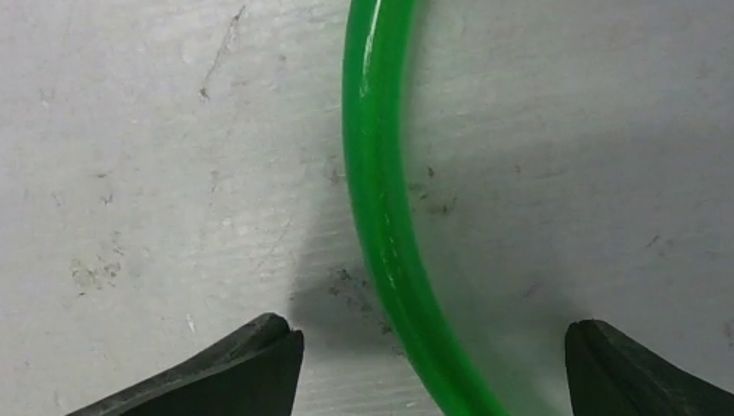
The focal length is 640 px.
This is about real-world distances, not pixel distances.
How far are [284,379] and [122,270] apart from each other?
5.2 centimetres

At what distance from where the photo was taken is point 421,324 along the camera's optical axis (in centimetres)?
14.1

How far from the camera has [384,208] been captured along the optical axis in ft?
0.440

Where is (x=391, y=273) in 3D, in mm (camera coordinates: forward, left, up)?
(138, -6, -14)

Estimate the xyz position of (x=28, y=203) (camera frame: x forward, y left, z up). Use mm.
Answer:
(162, 79, 1)

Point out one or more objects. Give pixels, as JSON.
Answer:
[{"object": "green cable", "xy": [375, 147]}]

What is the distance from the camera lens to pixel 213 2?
137 millimetres

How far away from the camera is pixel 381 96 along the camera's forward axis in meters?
0.126

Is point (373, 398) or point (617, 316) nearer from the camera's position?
point (617, 316)

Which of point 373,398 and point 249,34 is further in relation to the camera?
point 373,398

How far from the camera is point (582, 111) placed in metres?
0.129

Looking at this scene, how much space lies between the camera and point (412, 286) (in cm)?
13.9

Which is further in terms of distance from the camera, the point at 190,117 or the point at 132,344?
the point at 132,344

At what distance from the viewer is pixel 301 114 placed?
5.55 inches

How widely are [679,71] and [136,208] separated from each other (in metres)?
0.123

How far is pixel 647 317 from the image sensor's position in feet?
0.461

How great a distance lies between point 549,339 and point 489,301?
1.8cm
